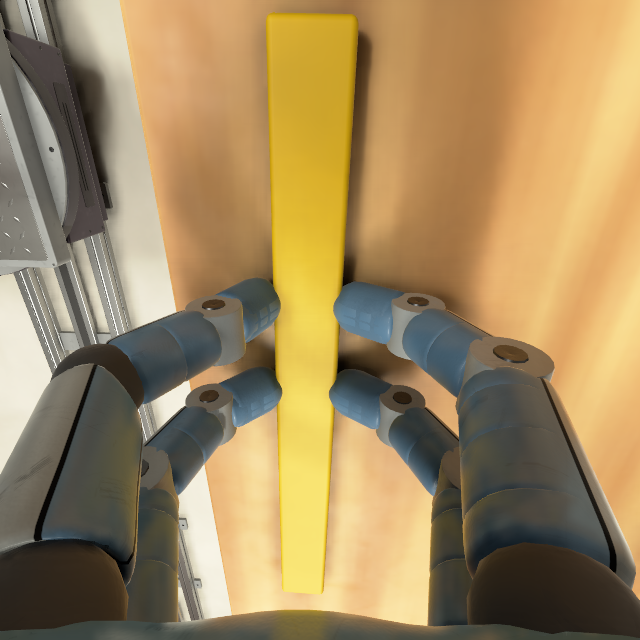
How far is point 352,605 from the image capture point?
22.2 centimetres

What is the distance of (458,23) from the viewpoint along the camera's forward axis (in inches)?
3.76

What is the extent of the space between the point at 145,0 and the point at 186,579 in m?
1.93

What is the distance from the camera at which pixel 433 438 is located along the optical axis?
10.6 centimetres

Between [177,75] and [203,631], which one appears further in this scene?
[177,75]

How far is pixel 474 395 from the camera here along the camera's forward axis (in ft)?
0.23

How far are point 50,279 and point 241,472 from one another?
1.08 m

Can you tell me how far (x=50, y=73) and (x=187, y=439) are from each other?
872 millimetres

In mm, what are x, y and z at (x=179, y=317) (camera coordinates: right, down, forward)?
(-37, -1, 94)

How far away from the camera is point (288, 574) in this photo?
19.3 centimetres

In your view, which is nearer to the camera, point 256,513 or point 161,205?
point 161,205

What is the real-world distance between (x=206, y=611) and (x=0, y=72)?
2.12m

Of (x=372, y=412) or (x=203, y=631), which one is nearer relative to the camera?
(x=203, y=631)

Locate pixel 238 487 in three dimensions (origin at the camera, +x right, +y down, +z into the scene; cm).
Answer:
(-4.1, 8.5, 17.9)

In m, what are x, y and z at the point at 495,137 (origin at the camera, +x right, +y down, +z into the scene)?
(0.053, -0.055, 0.107)

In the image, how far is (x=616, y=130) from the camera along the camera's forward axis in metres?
0.10

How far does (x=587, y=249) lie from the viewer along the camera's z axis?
0.394 feet

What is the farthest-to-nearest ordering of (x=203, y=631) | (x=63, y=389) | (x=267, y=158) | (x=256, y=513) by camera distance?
(x=256, y=513)
(x=267, y=158)
(x=63, y=389)
(x=203, y=631)

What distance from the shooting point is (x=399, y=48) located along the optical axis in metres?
0.10

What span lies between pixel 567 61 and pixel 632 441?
154mm

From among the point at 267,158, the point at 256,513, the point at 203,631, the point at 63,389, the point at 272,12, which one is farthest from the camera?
the point at 256,513

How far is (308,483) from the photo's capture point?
161 mm

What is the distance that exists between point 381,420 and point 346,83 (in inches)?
4.10
